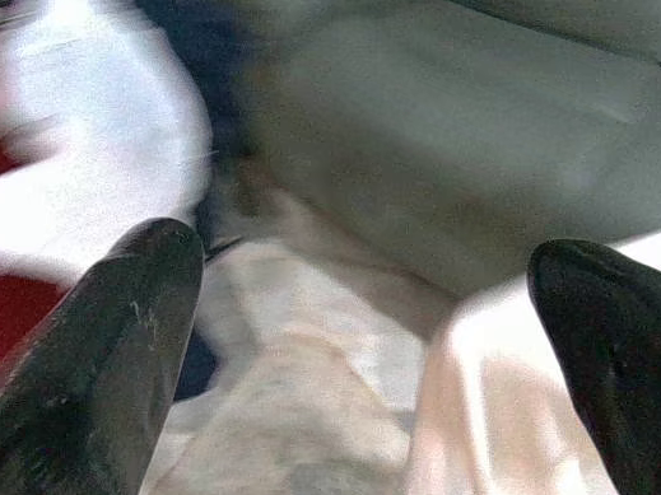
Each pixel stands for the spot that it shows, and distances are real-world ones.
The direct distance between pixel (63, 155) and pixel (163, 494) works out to 697 mm.
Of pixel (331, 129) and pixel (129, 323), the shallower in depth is pixel (129, 323).
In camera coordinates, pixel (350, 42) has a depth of 902 mm.
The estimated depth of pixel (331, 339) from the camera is 978 mm.
